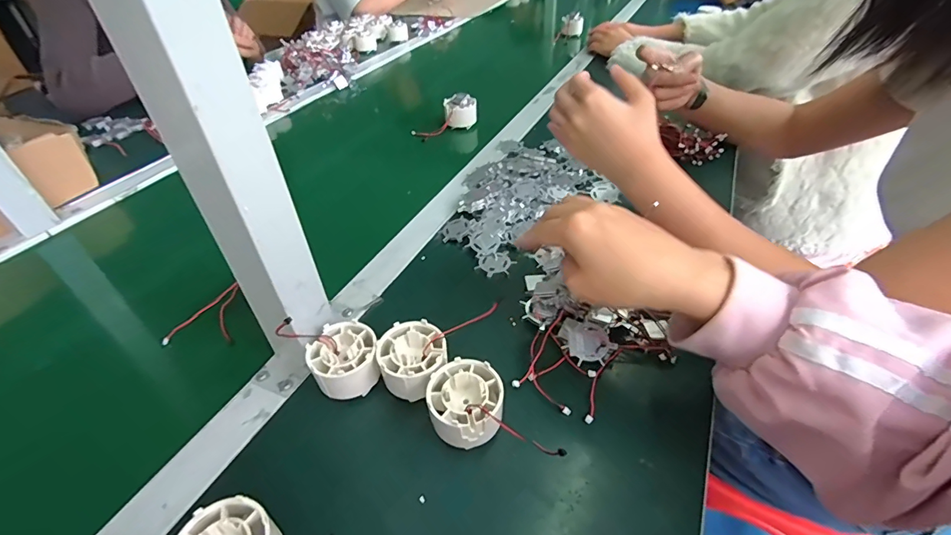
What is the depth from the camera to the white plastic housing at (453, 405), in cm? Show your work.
Edge pixels: (465, 358), (465, 450)
Real size across the line of sight ≈ 6.4 cm
Size in the image = 450 − 358 = 92 px
Focal length ≈ 440 px
Depth = focal length × real size ÷ size in the image = 440 × 6.4 ÷ 92 = 30.6 cm
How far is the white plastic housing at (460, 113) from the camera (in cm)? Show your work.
Edge pixels: (460, 92), (460, 129)
Real size across the line of sight ≈ 5.9 cm
Size in the image = 129 − 92 = 37 px
Depth = focal length × real size ÷ size in the image = 440 × 5.9 ÷ 37 = 70.2 cm
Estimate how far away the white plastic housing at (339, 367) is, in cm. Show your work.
Edge pixels: (342, 321), (342, 400)
Real size across the line of sight ≈ 6.2 cm
Size in the image = 400 − 321 = 79 px
Depth = focal length × real size ÷ size in the image = 440 × 6.2 ÷ 79 = 34.5 cm
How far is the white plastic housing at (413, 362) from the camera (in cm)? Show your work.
Edge pixels: (411, 321), (411, 402)
Real size across the line of sight ≈ 6.3 cm
Size in the image = 402 − 321 = 81 px
Depth = focal length × real size ÷ size in the image = 440 × 6.3 ÷ 81 = 34.2 cm
